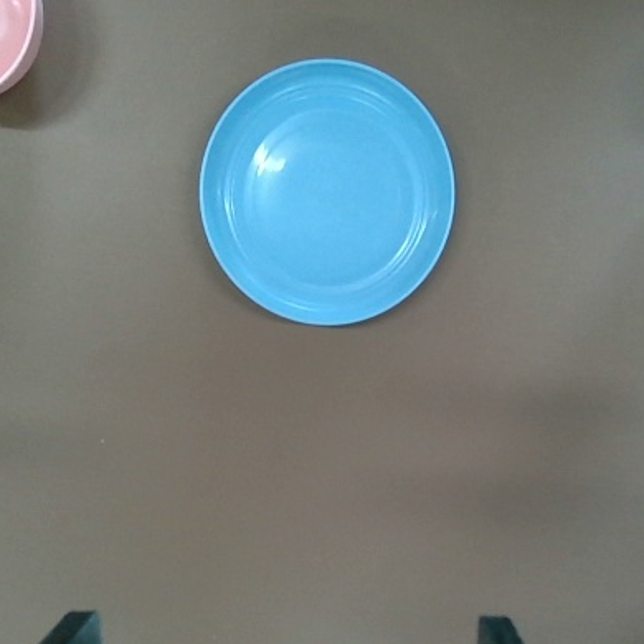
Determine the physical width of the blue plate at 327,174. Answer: Approximately 20.0 centimetres.
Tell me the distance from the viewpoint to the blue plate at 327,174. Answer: I'd say 51.2 centimetres.
